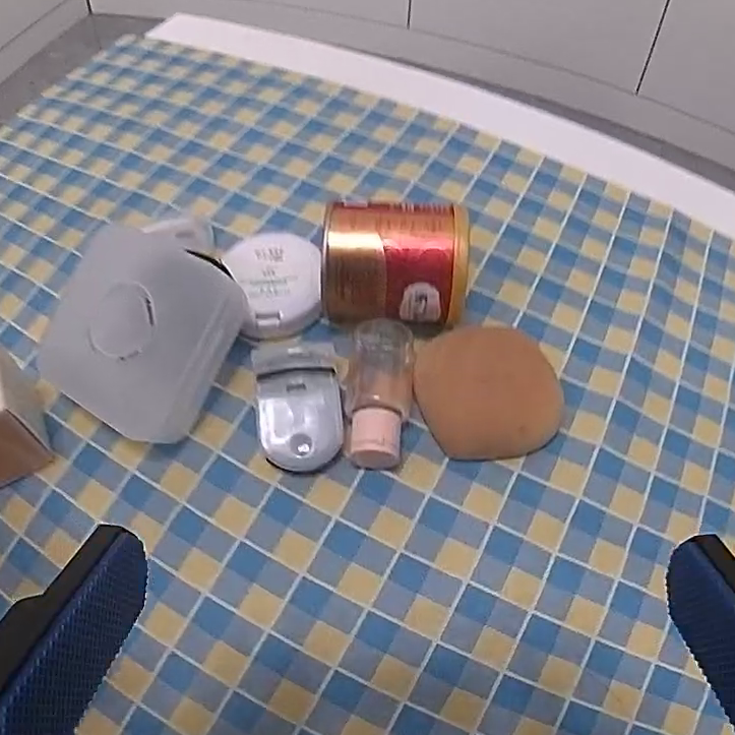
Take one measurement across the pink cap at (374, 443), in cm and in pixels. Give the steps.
True span ~ 2.5 cm
Edge pixels: (373, 469), (376, 406)
Span in pixels = sqrt((376 - 373)**2 + (469 - 406)**2) = 63 px
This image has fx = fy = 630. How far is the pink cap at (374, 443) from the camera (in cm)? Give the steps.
Depth = focal length * true span / span in pixels = 630 * 2.5 / 63 = 25.0 cm
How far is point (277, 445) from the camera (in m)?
0.248
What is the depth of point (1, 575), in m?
0.215
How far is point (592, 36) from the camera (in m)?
0.995
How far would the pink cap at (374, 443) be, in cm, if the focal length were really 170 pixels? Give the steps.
Depth = focal length * true span / span in pixels = 170 * 2.5 / 63 = 6.7 cm
